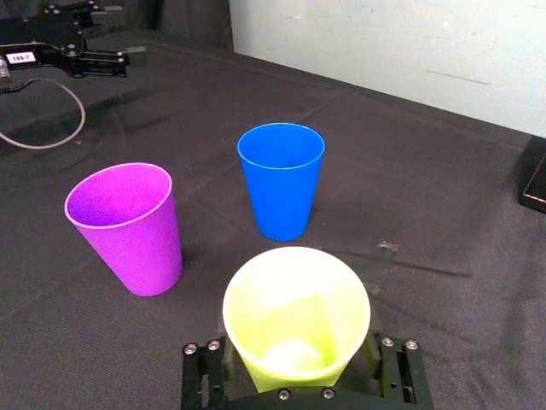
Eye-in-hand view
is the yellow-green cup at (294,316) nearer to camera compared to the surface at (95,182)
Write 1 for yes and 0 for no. 1
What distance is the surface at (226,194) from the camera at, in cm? 33.3
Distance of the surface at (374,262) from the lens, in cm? 26.6
